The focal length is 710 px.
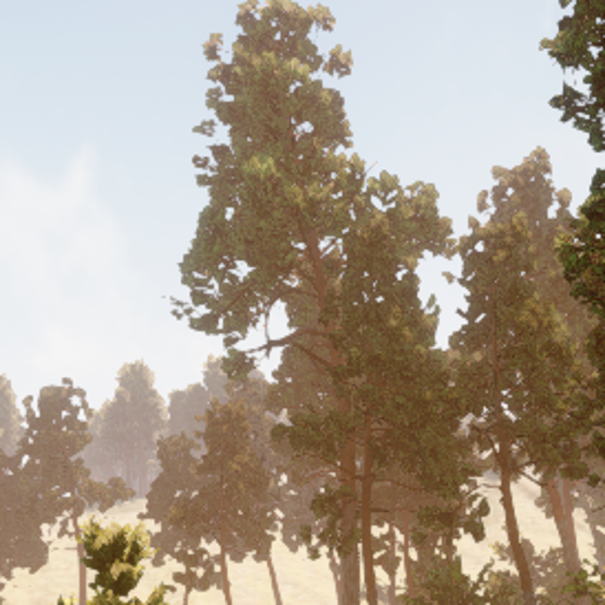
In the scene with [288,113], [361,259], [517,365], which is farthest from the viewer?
[288,113]

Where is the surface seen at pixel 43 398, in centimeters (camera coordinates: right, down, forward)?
(-2652, 1072, 7700)

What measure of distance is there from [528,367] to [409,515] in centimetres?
2132

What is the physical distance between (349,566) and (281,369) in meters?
24.9

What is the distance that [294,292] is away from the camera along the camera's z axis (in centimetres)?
5862

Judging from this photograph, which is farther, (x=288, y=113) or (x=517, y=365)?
(x=288, y=113)

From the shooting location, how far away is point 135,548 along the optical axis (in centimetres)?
2489

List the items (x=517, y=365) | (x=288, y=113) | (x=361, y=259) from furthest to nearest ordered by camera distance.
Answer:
(x=288, y=113) > (x=361, y=259) > (x=517, y=365)

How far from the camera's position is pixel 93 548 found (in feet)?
81.9

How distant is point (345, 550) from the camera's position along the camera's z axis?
40175 mm

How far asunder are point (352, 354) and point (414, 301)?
888cm

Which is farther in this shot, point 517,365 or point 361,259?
point 361,259

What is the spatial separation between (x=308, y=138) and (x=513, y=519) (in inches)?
1319

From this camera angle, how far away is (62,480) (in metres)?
70.1

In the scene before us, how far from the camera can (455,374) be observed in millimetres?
46108

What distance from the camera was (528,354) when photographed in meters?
37.6

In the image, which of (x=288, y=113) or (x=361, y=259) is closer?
(x=361, y=259)

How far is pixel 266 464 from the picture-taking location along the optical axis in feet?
244

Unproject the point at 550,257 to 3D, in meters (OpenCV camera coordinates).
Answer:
(20.13, -3.37, 56.22)

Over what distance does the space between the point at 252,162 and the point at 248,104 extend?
1311 cm

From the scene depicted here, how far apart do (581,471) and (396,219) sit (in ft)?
67.6

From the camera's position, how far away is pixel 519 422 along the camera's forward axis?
40.4 m

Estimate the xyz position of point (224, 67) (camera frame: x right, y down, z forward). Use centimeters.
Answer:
(-542, -1717, 5945)
